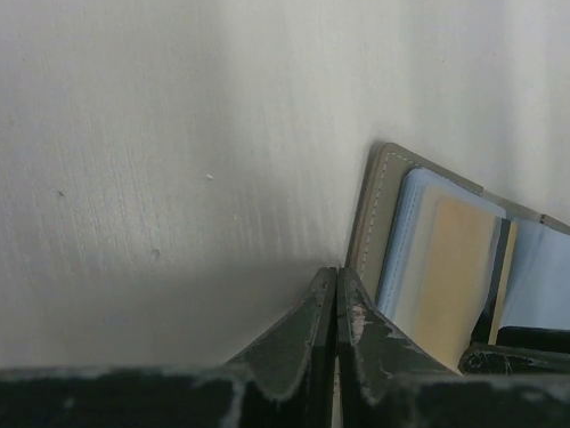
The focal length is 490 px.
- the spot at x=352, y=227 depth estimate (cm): 16
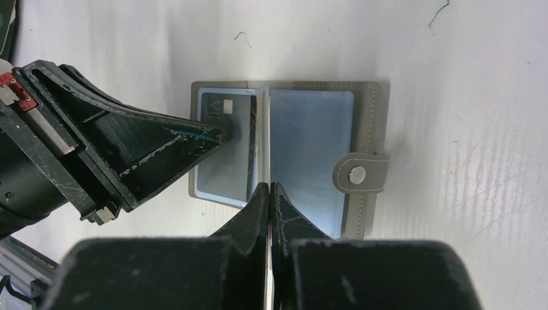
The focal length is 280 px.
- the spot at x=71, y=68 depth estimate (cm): 19
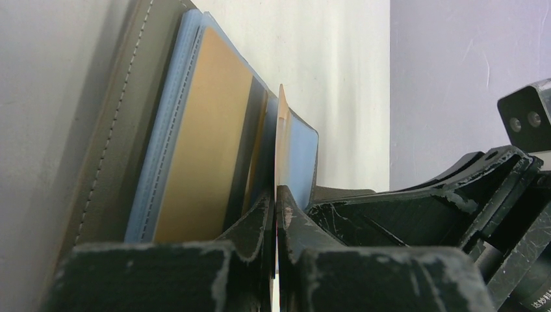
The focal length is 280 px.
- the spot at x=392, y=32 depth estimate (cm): 58
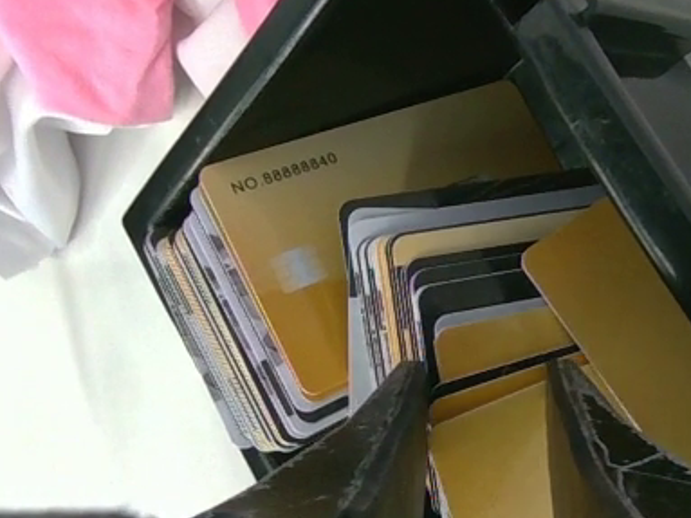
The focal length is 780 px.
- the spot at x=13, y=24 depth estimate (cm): 26
